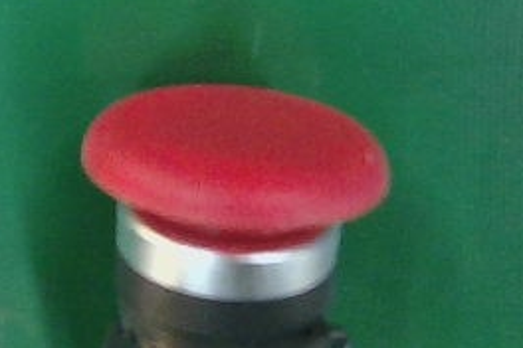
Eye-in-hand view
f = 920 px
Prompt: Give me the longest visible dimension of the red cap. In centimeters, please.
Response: 4.1cm

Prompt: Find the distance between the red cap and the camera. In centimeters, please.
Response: 11.8cm

